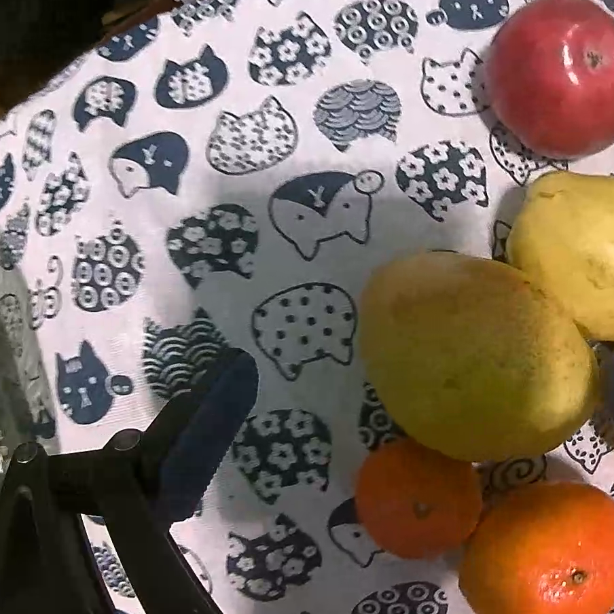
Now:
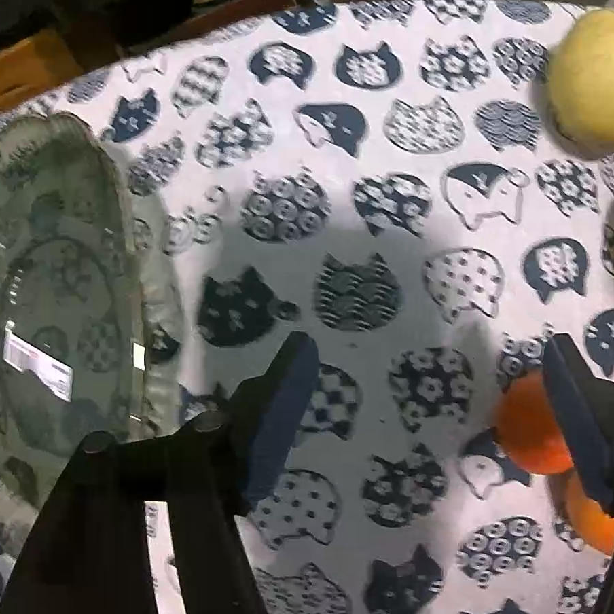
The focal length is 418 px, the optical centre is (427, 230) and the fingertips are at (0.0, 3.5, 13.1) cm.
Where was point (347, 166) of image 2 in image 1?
[164, 208]
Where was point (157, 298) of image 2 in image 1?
[34, 373]
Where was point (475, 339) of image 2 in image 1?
[328, 393]
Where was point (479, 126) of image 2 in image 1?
[318, 122]
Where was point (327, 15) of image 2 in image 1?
[150, 31]
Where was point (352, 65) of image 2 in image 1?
[175, 82]
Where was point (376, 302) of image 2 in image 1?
[205, 365]
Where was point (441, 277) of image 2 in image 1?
[277, 325]
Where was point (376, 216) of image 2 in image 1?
[194, 264]
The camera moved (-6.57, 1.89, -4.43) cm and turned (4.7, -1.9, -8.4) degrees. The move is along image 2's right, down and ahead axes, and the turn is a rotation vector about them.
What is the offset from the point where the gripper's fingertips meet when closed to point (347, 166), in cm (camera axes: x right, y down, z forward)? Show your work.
In image 1: (164, 208)
Lens distortion: too large to triangulate
Depth ≈ 20.1 cm
Right of the camera = (x - centre x) * depth / focal length = (347 - 427) * 20.1 / 418 = -3.8 cm
Down from the camera = (y - centre y) * depth / focal length = (166 - 230) * 20.1 / 418 = -3.1 cm
Offset = (right, down, depth) - fingertips = (-3.8, -3.1, 20.1) - (0.0, 3.5, 13.1) = (-3.8, -6.6, 7.0) cm
Between the fingers? no
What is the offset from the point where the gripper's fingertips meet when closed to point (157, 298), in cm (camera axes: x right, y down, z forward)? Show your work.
In image 1: (34, 373)
Lens distortion: too large to triangulate
Depth ≈ 17.0 cm
Right of the camera ≈ -13.0 cm
Down from the camera ≈ 3.3 cm
Offset = (right, down, depth) - fingertips = (-13.0, 3.3, 17.0) - (0.0, 3.5, 13.1) = (-13.0, -0.2, 3.9) cm
Between the fingers? no
